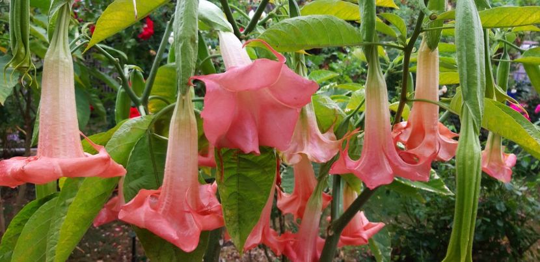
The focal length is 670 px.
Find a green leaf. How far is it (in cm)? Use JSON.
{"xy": [310, 33], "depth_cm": 93.8}
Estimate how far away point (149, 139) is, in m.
1.066
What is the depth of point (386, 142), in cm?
93.7
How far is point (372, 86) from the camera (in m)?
0.953
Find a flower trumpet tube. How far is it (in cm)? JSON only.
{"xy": [178, 189], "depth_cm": 87.1}
